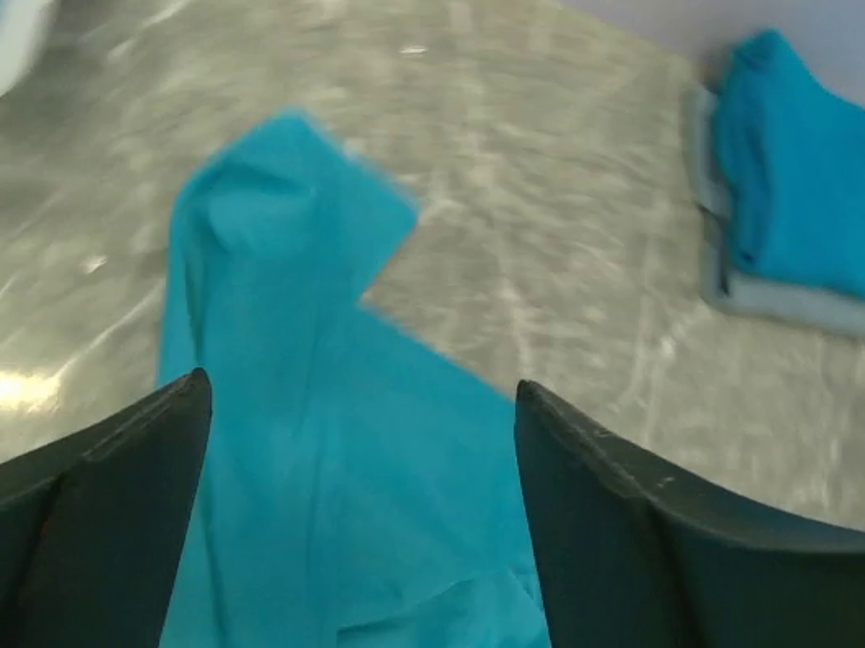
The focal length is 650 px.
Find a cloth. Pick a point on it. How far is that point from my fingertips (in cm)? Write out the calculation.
Where the fingertips would meet: at (361, 392), depth ≈ 14.9 cm
Cloth: at (821, 205), depth ≈ 50.3 cm
Forward = object depth - fingertip depth = 50.3 - 14.9 = 35.4 cm
Right of the fingertips ≈ 35.0 cm
Down from the fingertips ≈ -10.5 cm
Distance = √(forward² + right² + down²) = √(35.4² + 35.0² + (-10.5)²) = 50.9 cm
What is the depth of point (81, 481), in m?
0.088
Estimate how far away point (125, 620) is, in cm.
10.3
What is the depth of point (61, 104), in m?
0.327
